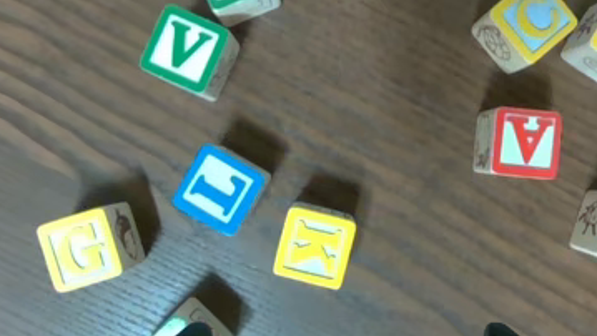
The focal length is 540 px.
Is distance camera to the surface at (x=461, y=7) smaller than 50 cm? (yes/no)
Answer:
Yes.
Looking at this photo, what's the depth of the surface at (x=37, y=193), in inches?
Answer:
10.5 in.
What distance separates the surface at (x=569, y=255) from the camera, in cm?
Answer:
25.6 cm.
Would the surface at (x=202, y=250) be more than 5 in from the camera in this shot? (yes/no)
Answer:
Yes.
